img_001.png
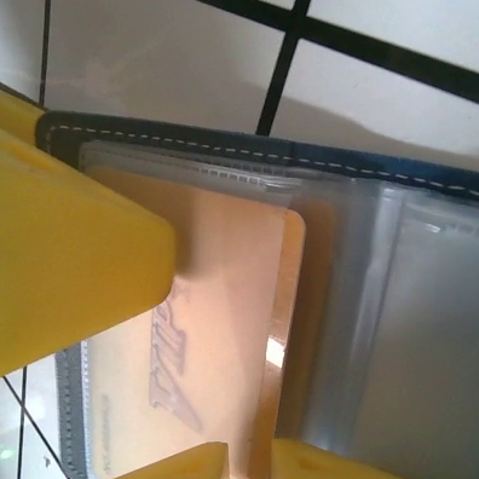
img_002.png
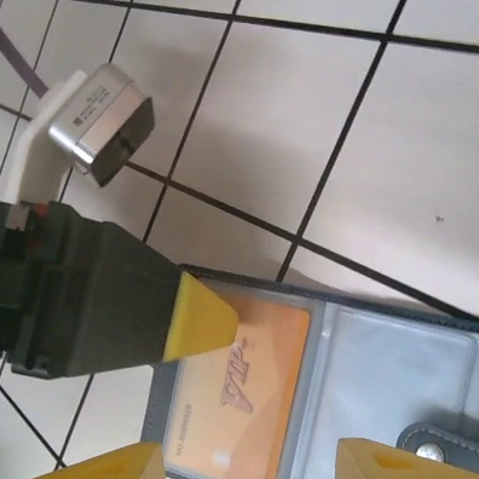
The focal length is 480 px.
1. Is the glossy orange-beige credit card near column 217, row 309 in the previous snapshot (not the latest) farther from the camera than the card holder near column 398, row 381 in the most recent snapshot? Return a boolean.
false
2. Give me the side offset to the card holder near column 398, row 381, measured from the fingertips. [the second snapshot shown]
right 61 millimeters
